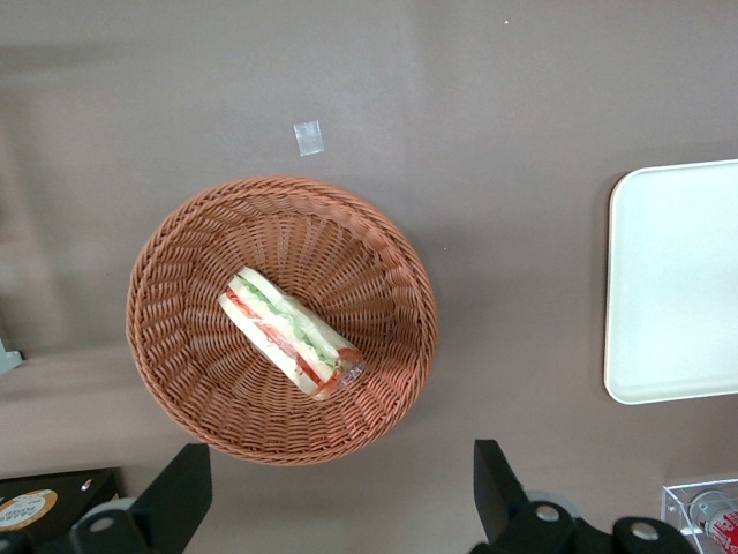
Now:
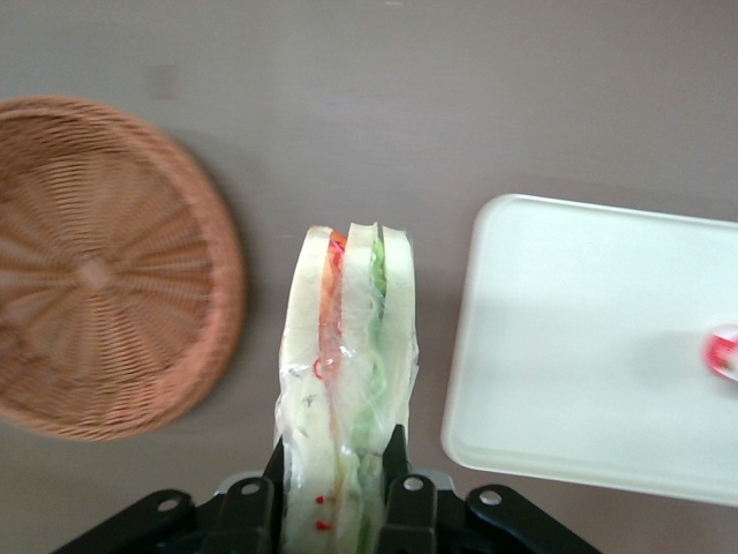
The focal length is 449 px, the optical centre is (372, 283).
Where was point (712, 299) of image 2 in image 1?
out of view
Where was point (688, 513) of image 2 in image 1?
out of view
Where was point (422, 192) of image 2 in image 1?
[557, 183]
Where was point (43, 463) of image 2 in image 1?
[261, 489]
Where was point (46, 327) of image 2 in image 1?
[250, 376]
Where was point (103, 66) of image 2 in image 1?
[252, 134]
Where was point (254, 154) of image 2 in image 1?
[404, 183]
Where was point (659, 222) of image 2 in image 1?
out of view
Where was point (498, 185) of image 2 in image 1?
[621, 163]
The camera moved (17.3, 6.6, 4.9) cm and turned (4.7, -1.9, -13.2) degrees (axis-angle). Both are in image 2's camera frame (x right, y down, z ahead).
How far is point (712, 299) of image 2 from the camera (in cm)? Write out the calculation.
Same point in image 1: out of view, so can't triangulate
Depth by eye ≈ 40.8 cm
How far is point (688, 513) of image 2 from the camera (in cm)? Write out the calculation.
Same point in image 1: out of view, so can't triangulate
Depth by eye ≈ 44.7 cm
